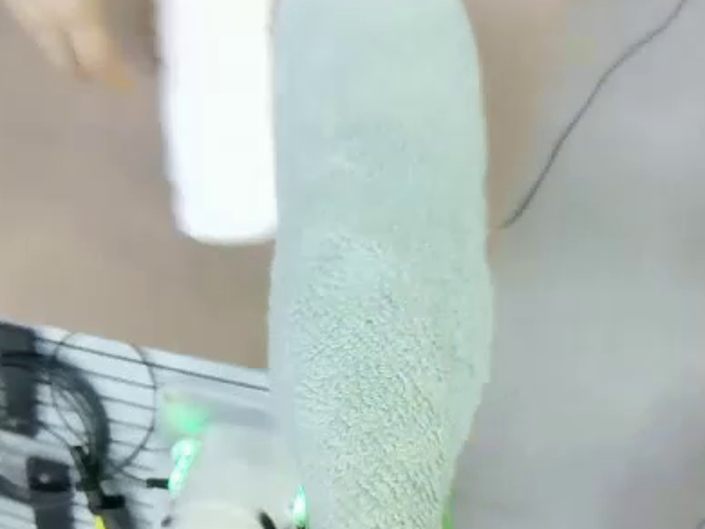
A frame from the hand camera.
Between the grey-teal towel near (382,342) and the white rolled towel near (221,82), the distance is 13.3 inches.
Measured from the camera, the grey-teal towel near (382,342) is 4.8 inches away.
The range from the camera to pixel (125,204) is 20.8 inches.
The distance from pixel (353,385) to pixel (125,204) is 18.0 inches.
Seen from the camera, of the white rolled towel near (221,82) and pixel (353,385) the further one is the white rolled towel near (221,82).
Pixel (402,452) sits 4.4 inches from the camera.
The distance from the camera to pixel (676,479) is 61.8 inches.
